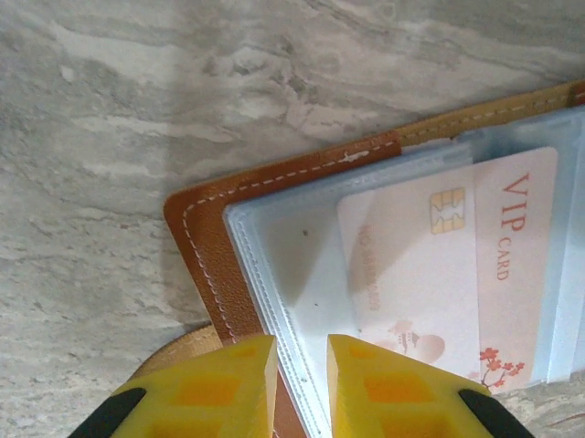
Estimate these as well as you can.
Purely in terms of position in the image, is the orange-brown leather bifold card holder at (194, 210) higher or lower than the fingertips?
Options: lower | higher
higher
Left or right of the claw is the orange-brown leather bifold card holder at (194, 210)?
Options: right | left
left
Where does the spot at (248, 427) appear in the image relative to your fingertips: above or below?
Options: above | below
below
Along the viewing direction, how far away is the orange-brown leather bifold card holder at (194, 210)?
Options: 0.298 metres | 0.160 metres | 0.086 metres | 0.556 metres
0.086 metres
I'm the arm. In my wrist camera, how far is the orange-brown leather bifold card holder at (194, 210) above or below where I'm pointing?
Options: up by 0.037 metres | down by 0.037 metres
up by 0.037 metres
